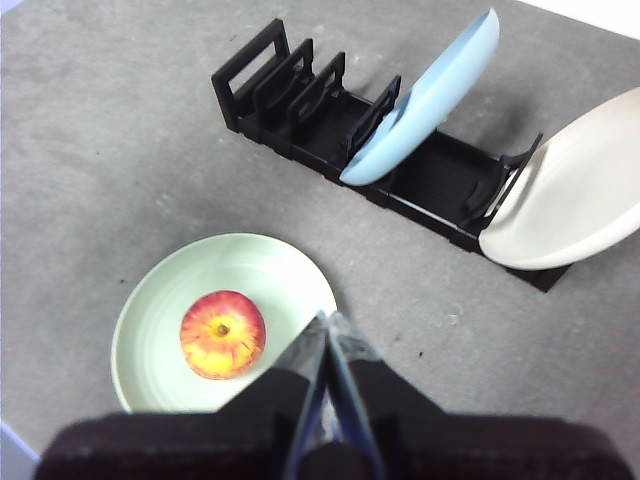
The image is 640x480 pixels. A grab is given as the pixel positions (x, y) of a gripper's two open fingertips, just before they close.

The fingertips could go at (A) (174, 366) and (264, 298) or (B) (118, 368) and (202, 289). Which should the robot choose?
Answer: A

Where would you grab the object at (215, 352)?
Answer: [[180, 376], [269, 305]]

